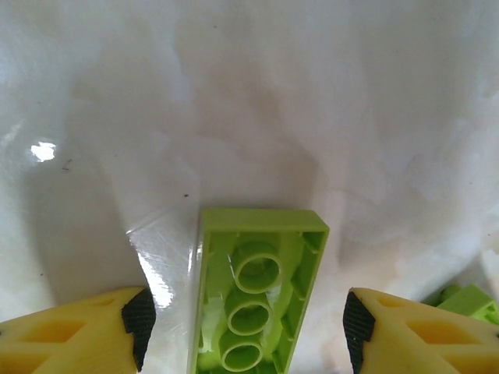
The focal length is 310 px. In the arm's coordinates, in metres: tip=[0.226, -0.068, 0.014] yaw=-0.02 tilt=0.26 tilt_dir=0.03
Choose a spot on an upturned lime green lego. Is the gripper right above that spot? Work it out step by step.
Upturned lime green lego: at (261, 292)
Where the gripper would land: (246, 301)
Error right in the image: about 0.003 m
Error up in the image: about 0.009 m
Image right, in the arm's axes = (cos(yaw), sin(yaw)) = (cos(-0.02), sin(-0.02)) = (1.000, -0.020)
Image up, in the arm's axes = (-sin(yaw), cos(yaw)) = (0.020, 1.000)
Move = error right * image right + error up * image up = 0.003 * (1.000, -0.020) + 0.009 * (0.020, 1.000) = (0.003, 0.009) m
Target = tip + move = (0.226, -0.068) + (0.003, 0.009) = (0.229, -0.059) m
Distance to move = sqrt(0.003^2 + 0.009^2) = 0.009 m
Lined up (within 0.02 m)? 0.009 < 0.02, so yes
